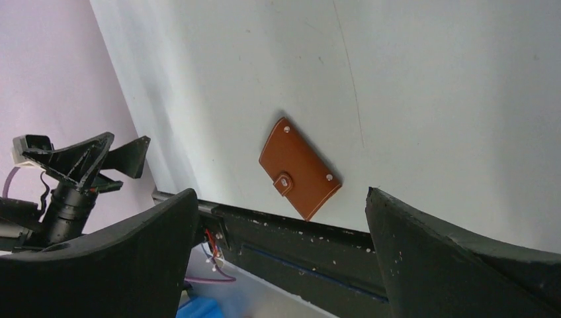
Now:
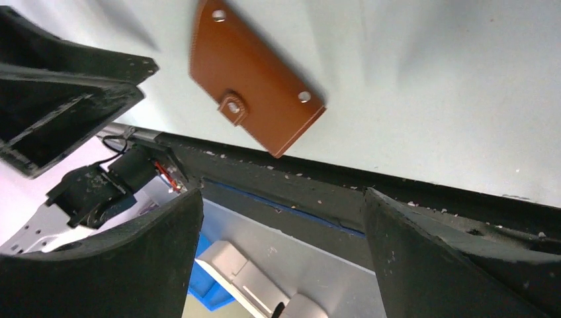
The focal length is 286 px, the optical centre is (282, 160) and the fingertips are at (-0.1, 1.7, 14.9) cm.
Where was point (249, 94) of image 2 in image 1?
[295, 174]
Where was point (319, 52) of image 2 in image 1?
[340, 153]
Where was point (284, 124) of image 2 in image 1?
[314, 194]
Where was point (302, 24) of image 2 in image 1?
[332, 137]
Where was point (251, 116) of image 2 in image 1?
[294, 189]
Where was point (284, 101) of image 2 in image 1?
[317, 179]
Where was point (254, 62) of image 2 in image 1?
[302, 155]
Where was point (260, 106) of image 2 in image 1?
[301, 182]
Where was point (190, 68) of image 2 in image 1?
[261, 157]
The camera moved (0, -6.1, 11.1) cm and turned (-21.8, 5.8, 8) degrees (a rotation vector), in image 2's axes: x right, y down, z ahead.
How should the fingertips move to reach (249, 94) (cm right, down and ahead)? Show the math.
Match in image 1: (295, 174)
Lens distortion: small
Without the rotation = (295, 174) rotated by (21.8, -5.8, -8) degrees = (260, 62)
Shift in y = 62 - 94 = -32 px
Pixels from centre = 62 - 160 = -98 px
Depth = (focal length * move down - pixels from centre * move ahead) / shift = (286 * (-6.1) - (-98) * 11.1) / (-32) = (-1744.6 - (-1087.8)) / (-32) = -656.8 / (-32) = 20.5 cm
Right of the camera = (x - centre x) * depth / focal length = (249 - 282) * 20.5 / 286 = -2.4 cm
Down from the camera = (y - centre y) * depth / focal length = (94 - 160) * 20.5 / 286 = -4.7 cm
From the fingertips = (right, down, depth) - fingertips = (-2.4, -4.7, 20.5) - (-0.1, 1.7, 14.9) = (-2.3, -6.4, 5.6) cm
Between the fingers? no
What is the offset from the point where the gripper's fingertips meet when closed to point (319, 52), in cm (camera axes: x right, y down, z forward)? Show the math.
Match in image 1: (340, 153)
Lens distortion: small
Without the rotation = (340, 153) rotated by (21.8, -5.8, -8) degrees = (304, 32)
Shift in y = 32 - 52 = -20 px
Pixels from centre = 32 - 160 = -128 px
Depth = (focal length * move down - pixels from centre * move ahead) / shift = (286 * (-6.1) - (-128) * 11.1) / (-20) = (-1744.6 - (-1420.8)) / (-20) = -323.8 / (-20) = 16.2 cm
Right of the camera = (x - centre x) * depth / focal length = (319 - 282) * 16.2 / 286 = 2.1 cm
Down from the camera = (y - centre y) * depth / focal length = (52 - 160) * 16.2 / 286 = -6.1 cm
From the fingertips = (right, down, depth) - fingertips = (2.1, -6.1, 16.2) - (-0.1, 1.7, 14.9) = (2.2, -7.8, 1.3) cm
Between the fingers? no
